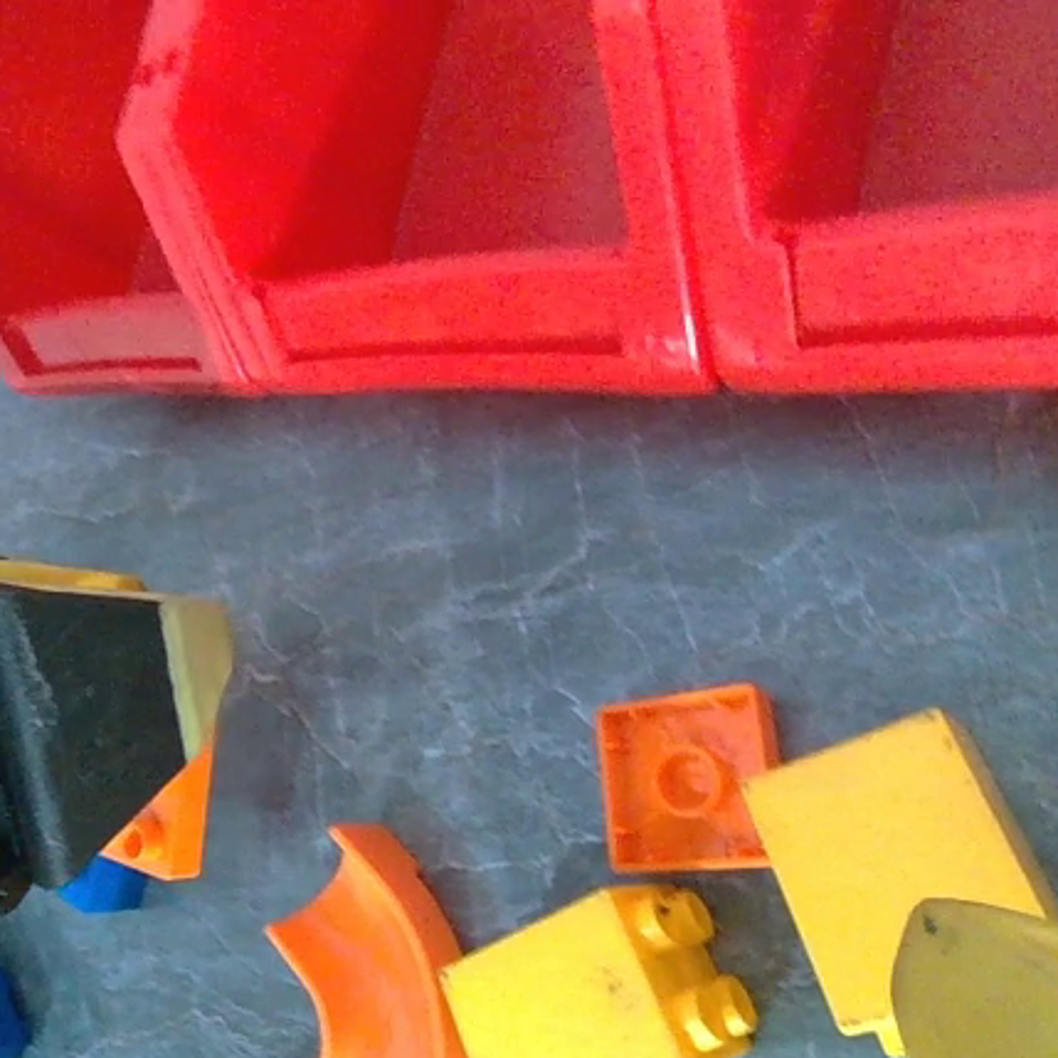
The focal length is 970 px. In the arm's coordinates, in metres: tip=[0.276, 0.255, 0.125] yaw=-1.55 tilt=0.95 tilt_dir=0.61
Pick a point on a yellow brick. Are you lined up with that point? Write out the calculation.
Yellow brick: at (600, 1009)
Going straight down, the gripper lands at: (776, 910)
Offset right in the image ≈ -0.020 m
Offset up in the image ≈ -0.016 m
Image right, in the arm's axes = (cos(yaw), sin(yaw)) = (cos(-1.55), sin(-1.55)) = (0.021, -1.000)
Image up, in the arm's axes = (-sin(yaw), cos(yaw)) = (1.000, 0.021)
Move = offset right × image right + offset up × image up = -0.020 × (0.021, -1.000) + (-0.016) × (1.000, 0.021) = (-0.016, 0.020) m
Target = tip + move = (0.276, 0.255) + (-0.016, 0.020) = (0.260, 0.275) m
Length of the move = √((-0.016)² + 0.020²) = 0.026 m
Lined up (within 0.02 m)? 0.026 ≥ 0.02, so no
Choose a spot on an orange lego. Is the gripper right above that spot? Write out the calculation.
Orange lego: at (676, 753)
Going straight down, the gripper lands at: (776, 910)
Offset right in the image ≈ -0.011 m
Offset up in the image ≈ 0.028 m
Image right, in the arm's axes = (cos(yaw), sin(yaw)) = (cos(-1.55), sin(-1.55)) = (0.021, -1.000)
Image up, in the arm's axes = (-sin(yaw), cos(yaw)) = (1.000, 0.021)
Move = offset right × image right + offset up × image up = -0.011 × (0.021, -1.000) + 0.028 × (1.000, 0.021) = (0.028, 0.012) m
Target = tip + move = (0.276, 0.255) + (0.028, 0.012) = (0.304, 0.267) m
Length of the move = √(0.028² + 0.012²) = 0.030 m
Lined up (within 0.02 m)? 0.030 ≥ 0.02, so no
